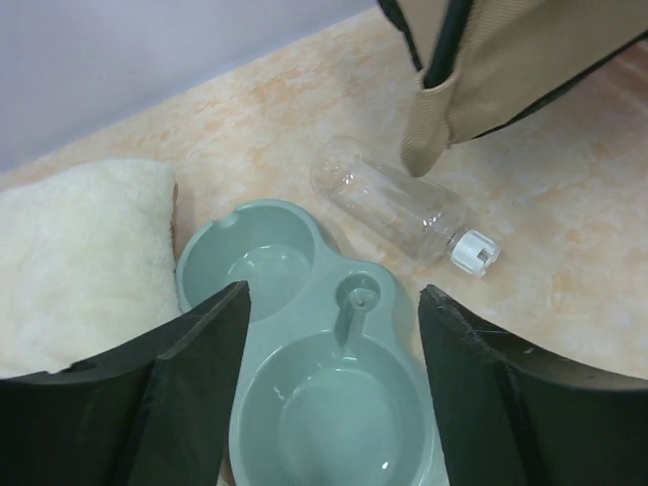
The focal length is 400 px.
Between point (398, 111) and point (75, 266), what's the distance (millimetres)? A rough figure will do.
381 millimetres
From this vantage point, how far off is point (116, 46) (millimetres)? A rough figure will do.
553 millimetres
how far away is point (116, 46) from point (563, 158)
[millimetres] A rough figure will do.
592 millimetres
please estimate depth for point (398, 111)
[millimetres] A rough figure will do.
486 millimetres
